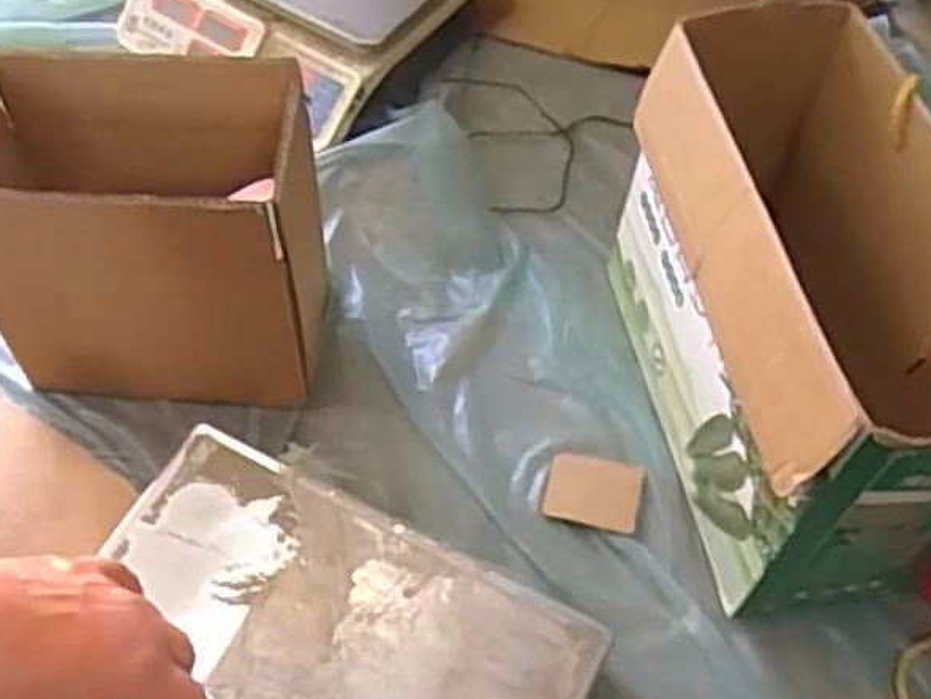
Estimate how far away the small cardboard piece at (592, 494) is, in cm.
82.0
